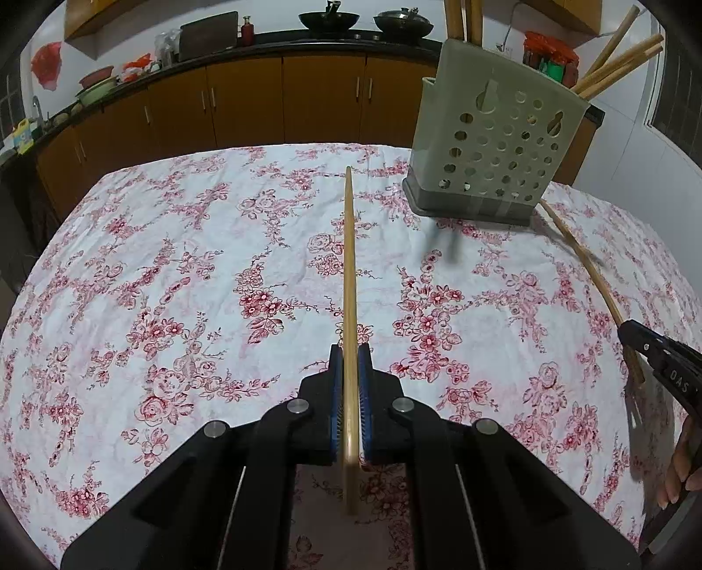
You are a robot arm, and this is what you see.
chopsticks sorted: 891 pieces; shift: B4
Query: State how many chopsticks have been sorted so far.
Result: 891 chopsticks have been sorted so far.
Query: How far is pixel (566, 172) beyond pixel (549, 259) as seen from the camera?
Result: 109.4 centimeters
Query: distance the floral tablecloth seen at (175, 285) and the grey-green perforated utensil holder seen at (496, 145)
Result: 24.7 centimeters
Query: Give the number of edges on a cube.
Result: 12 edges
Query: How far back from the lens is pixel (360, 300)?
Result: 15.6 centimeters
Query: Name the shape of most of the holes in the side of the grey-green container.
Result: Round
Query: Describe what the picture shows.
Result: A black gripper holds a chopstick over a table with a floral cloth, while another gripper at the right holds a second chopstick near a grey-green holder, with kitchen cabinets behind.
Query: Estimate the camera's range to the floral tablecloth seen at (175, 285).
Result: 15.2 centimeters
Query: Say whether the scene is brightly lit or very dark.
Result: Brightly lit
